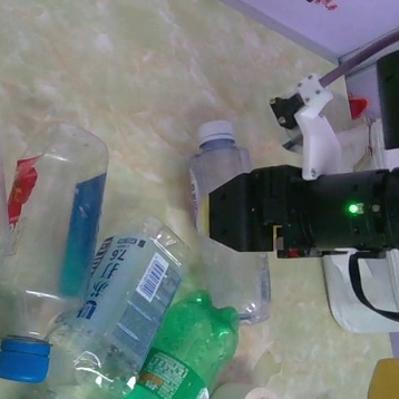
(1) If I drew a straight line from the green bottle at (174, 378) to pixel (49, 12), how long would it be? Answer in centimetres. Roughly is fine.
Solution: 30 cm
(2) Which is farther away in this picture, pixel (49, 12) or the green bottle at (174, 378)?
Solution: Pixel (49, 12)
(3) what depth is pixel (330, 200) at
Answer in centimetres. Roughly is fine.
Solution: 31 cm
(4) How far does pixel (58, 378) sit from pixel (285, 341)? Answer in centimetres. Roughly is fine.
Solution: 29 cm
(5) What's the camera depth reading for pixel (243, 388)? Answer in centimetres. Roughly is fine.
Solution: 38 cm
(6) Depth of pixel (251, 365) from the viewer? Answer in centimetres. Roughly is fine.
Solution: 43 cm
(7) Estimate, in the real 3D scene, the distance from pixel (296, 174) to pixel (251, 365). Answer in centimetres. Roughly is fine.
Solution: 21 cm
